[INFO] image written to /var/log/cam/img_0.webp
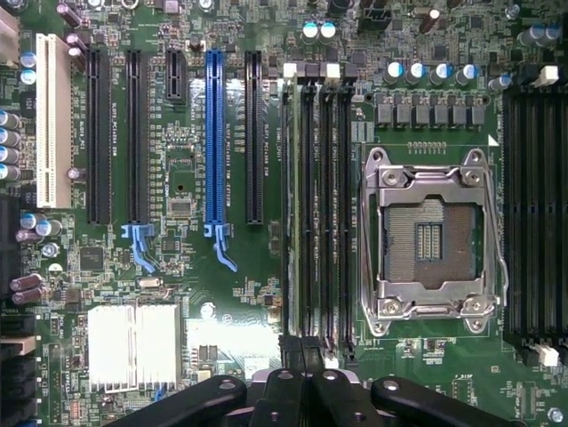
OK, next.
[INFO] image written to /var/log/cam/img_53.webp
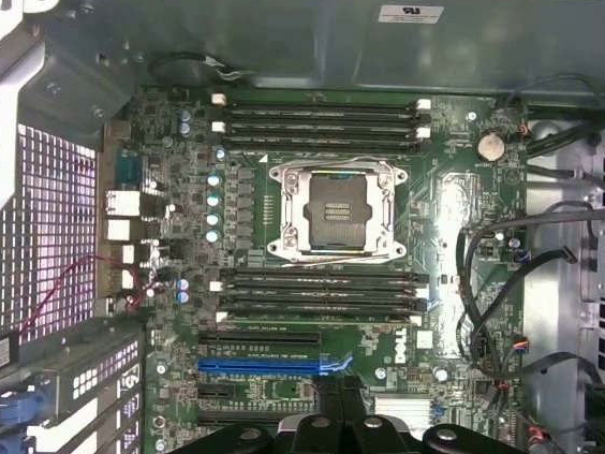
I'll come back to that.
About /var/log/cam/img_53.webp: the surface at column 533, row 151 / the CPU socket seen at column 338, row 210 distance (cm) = 16.1
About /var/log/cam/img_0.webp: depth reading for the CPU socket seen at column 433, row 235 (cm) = 19.3
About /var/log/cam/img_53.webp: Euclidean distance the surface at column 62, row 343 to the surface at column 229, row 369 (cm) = 11.4
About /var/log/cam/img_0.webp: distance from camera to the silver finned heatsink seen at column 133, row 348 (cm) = 17.8
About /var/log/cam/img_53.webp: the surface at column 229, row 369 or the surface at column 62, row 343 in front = surface at column 62, row 343
